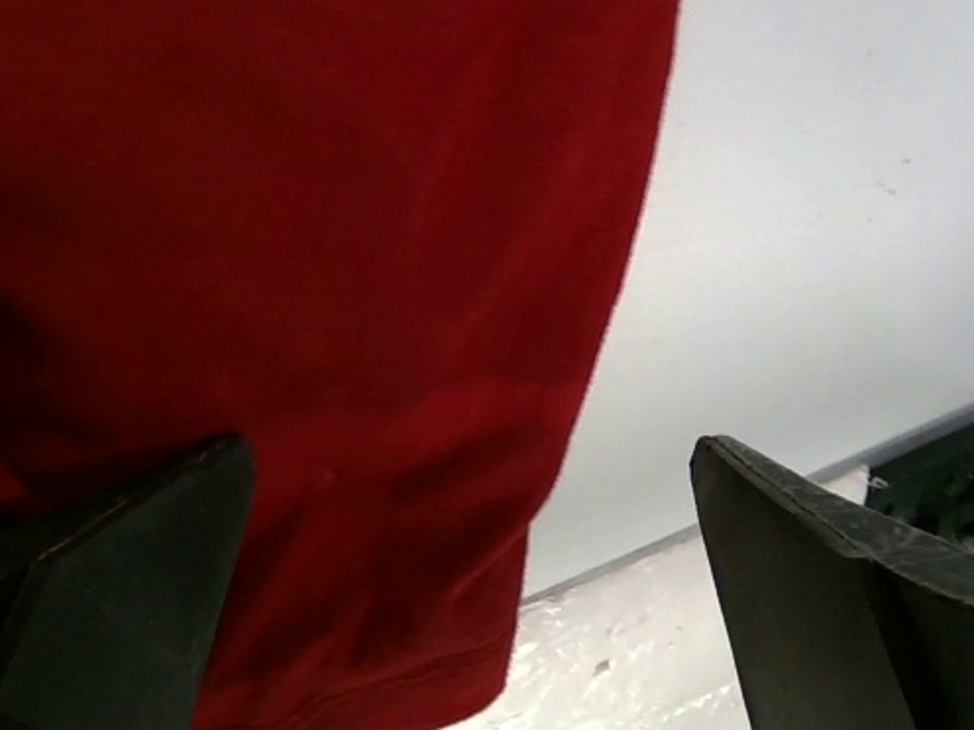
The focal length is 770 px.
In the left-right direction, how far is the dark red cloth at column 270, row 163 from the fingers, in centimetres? 3.0 to the left
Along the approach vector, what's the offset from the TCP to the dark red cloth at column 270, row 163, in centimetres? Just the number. 1.9
